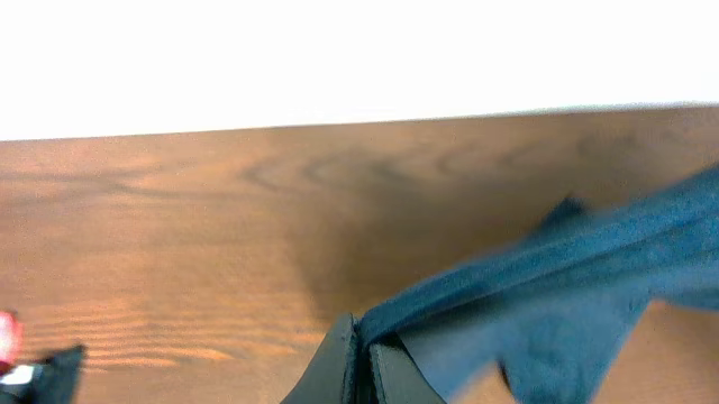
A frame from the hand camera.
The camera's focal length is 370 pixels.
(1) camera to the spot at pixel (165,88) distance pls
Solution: approximately 521mm
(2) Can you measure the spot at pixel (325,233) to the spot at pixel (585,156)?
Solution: approximately 445mm
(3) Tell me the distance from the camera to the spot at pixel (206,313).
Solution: approximately 444mm
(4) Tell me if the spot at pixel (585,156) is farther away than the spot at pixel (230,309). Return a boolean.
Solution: true
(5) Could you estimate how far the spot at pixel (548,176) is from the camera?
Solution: approximately 571mm
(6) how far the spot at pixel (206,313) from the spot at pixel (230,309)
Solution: approximately 30mm
